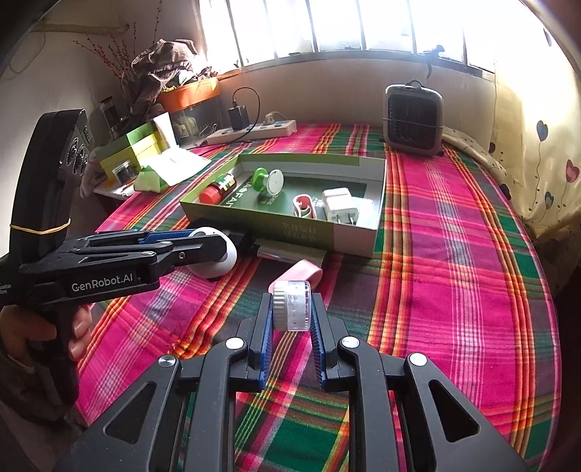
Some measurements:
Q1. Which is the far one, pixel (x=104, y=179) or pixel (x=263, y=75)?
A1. pixel (x=104, y=179)

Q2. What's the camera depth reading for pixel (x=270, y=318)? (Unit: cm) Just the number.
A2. 9.8

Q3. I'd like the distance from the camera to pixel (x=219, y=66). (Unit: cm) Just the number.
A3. 60.6

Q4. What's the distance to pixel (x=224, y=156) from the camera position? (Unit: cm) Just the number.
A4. 47.1

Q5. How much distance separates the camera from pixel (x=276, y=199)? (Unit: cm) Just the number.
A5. 29.1

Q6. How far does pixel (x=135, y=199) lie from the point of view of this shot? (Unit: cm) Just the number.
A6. 41.3

